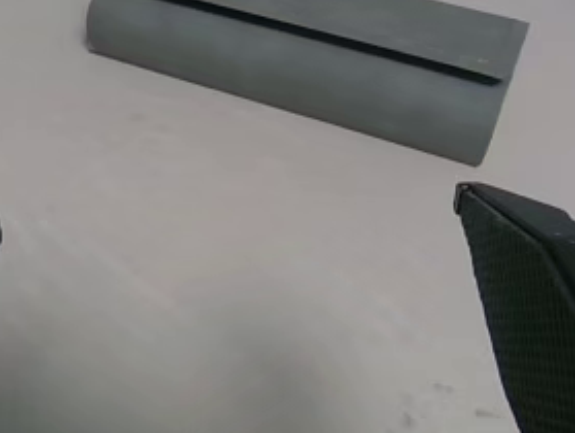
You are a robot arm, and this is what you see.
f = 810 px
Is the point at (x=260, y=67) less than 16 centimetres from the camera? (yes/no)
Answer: No
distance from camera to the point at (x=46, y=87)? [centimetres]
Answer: Around 31.1 centimetres
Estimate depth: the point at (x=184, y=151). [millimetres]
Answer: Around 289 millimetres
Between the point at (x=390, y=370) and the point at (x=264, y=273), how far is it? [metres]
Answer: Around 0.048 metres
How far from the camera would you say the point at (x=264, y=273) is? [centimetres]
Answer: Around 25.2 centimetres
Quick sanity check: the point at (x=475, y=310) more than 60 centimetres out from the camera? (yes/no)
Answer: No
